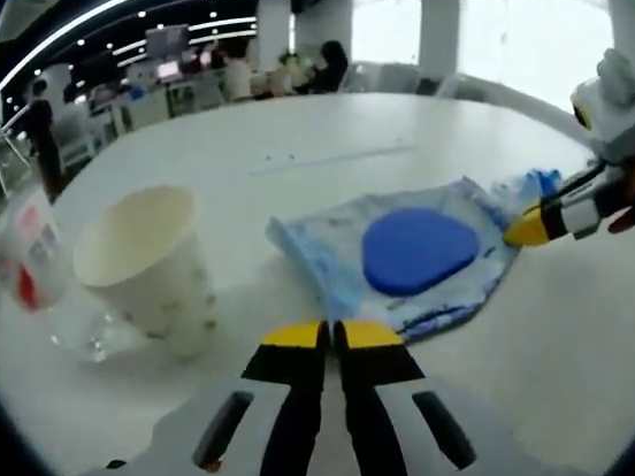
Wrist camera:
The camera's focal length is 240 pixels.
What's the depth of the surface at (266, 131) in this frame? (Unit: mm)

About 435 mm from the camera.

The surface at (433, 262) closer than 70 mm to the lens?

No

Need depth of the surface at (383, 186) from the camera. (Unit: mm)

Its depth is about 260 mm.

